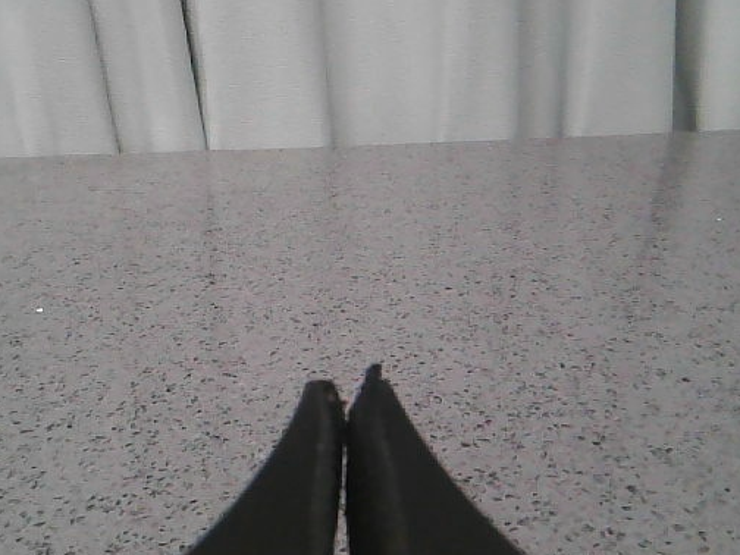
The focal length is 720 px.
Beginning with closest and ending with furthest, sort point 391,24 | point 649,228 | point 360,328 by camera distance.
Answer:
1. point 360,328
2. point 649,228
3. point 391,24

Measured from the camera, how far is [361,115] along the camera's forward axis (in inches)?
24.48

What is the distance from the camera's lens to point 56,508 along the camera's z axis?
0.231 meters

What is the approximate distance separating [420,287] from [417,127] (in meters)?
0.282

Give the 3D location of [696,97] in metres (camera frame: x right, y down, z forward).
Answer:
(0.280, -0.155, 0.626)

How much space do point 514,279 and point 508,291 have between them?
1.4cm

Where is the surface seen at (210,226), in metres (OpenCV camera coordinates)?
(-0.098, -0.031, 0.441)

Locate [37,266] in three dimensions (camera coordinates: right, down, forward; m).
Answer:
(-0.181, -0.006, 0.392)

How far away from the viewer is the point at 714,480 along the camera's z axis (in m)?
0.241

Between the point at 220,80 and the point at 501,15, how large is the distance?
229 mm

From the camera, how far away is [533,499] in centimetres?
23.4

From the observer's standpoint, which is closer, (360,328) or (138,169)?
(360,328)

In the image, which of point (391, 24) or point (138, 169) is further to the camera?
point (391, 24)

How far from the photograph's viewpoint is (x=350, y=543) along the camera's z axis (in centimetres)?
10.7

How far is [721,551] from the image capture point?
216mm

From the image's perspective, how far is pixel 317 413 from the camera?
100 millimetres

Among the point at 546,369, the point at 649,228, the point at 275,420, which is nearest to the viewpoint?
the point at 275,420

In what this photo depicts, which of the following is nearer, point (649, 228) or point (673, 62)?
point (649, 228)

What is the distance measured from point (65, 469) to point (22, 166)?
0.383 meters

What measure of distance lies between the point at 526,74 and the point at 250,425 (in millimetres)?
443

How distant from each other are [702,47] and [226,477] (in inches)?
21.76

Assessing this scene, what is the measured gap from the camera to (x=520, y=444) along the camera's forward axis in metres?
0.257

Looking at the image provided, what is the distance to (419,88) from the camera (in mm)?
597
